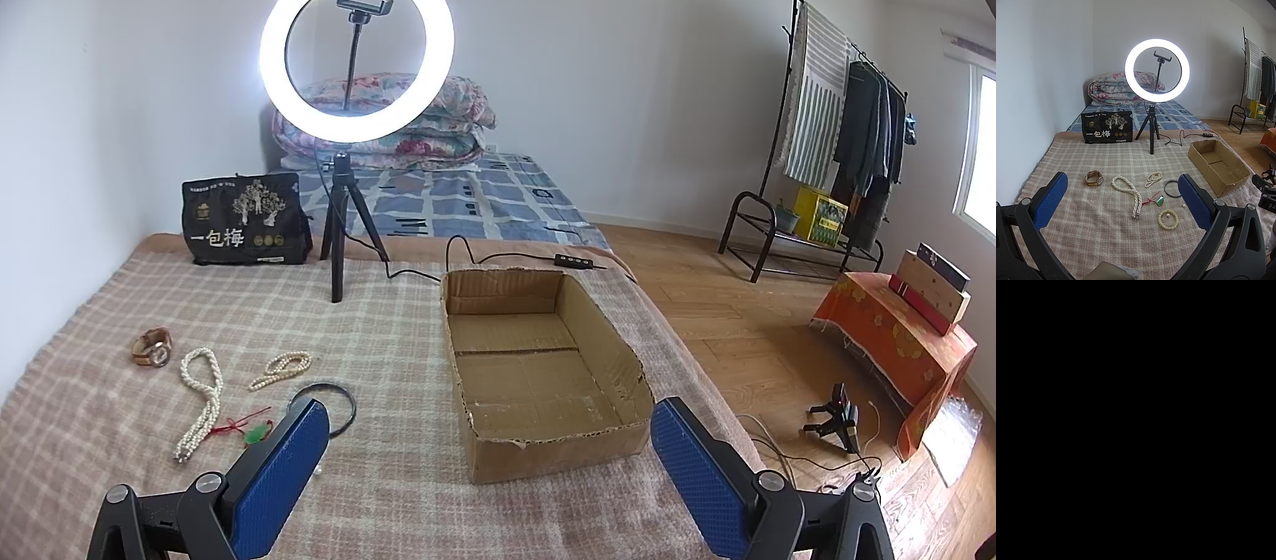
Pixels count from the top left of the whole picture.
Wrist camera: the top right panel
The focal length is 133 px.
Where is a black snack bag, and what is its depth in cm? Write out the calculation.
Pixel: (1107, 127)
Endpoints: (1081, 128), (1132, 126)
Span in pixels = sqrt((1132 - 1081)**2 + (128 - 126)**2) = 51 px
True span ~ 23.9 cm
Distance = focal length * true span / span in pixels = 133 * 23.9 / 51 = 62.3 cm
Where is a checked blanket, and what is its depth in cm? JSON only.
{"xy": [1099, 232], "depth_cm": 26.0}
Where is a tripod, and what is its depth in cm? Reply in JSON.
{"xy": [1152, 120], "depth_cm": 55.7}
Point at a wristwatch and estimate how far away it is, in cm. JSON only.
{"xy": [1094, 180], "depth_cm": 42.0}
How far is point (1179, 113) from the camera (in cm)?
111.2
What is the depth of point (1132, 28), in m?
1.274
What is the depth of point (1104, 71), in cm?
156.4
